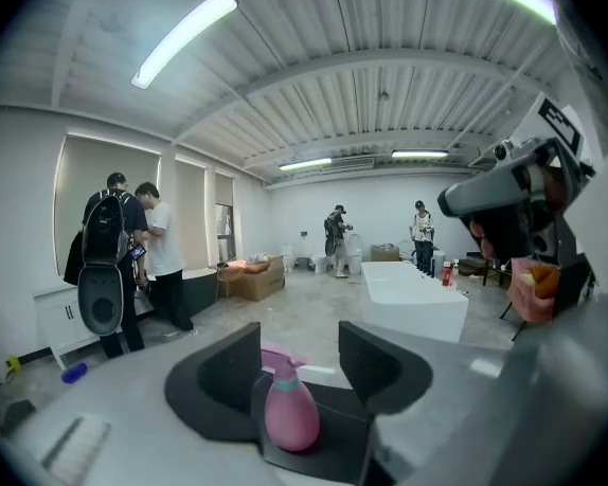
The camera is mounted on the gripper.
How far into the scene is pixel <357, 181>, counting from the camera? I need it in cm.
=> 401.1
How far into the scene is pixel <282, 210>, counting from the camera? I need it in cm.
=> 475.9
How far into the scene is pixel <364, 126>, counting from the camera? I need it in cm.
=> 233.2
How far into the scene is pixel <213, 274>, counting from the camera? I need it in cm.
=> 218.5
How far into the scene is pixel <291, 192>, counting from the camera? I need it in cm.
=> 459.8
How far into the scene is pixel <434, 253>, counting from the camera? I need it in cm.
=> 315.5
